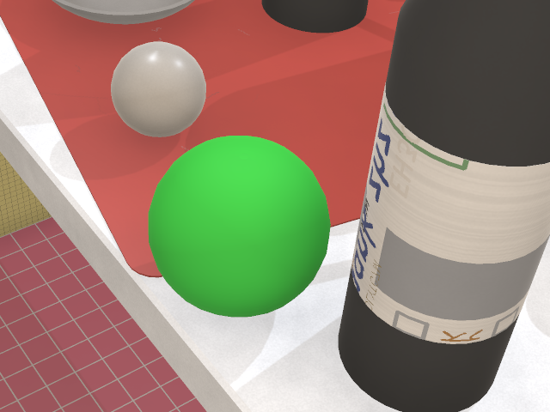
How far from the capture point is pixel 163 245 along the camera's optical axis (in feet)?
1.055

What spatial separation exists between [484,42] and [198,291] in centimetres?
13.8

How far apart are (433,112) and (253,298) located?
0.104 metres

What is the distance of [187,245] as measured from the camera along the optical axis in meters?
0.314

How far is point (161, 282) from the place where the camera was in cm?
36.5

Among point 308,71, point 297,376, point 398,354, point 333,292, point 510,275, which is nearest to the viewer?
point 510,275

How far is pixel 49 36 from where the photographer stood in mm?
485

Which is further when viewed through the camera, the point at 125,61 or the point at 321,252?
the point at 125,61

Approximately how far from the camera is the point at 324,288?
1.211ft

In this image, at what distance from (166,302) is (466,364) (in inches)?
4.59

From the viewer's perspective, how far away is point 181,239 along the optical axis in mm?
315

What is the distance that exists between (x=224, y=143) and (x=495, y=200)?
0.349 feet

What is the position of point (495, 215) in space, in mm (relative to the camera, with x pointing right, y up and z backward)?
(62, -3, -263)

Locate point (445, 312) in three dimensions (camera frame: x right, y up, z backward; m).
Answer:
(0.053, -0.033, -0.291)

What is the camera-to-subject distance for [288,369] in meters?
0.338

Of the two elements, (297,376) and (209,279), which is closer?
(209,279)

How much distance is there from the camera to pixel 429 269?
0.923 feet
